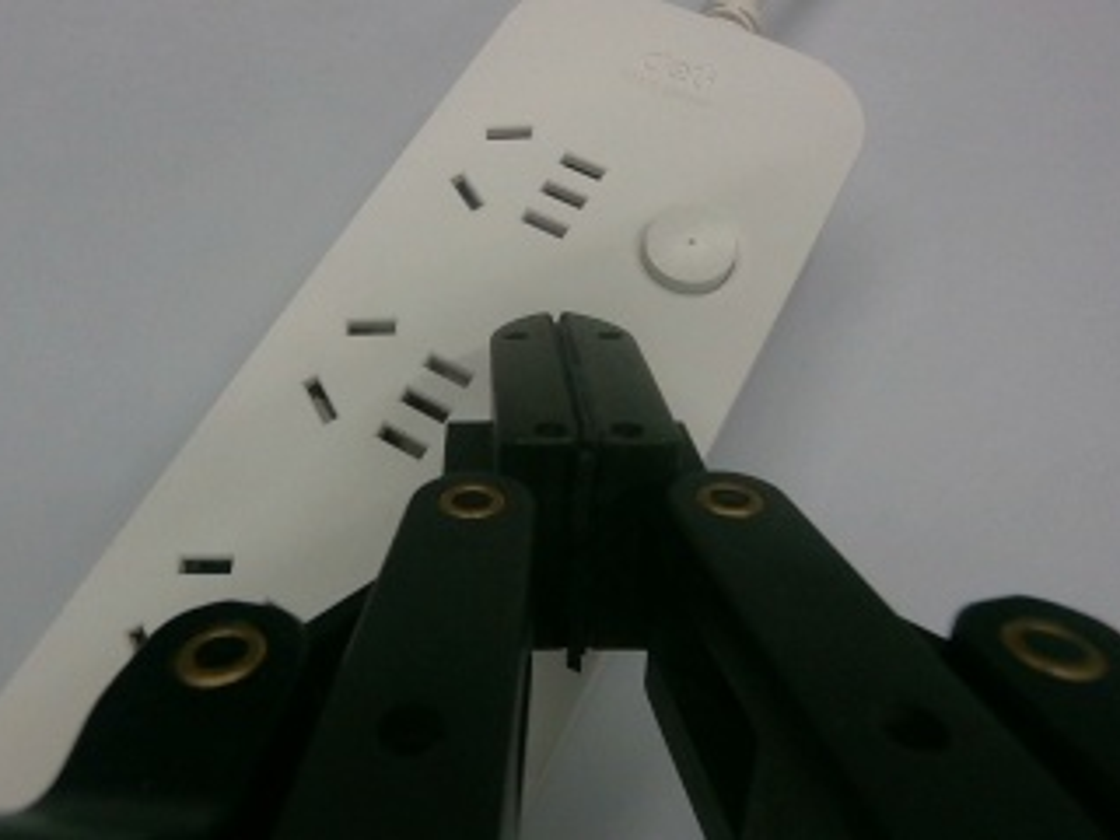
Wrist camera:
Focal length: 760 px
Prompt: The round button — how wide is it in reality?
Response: About 0.014 m across.

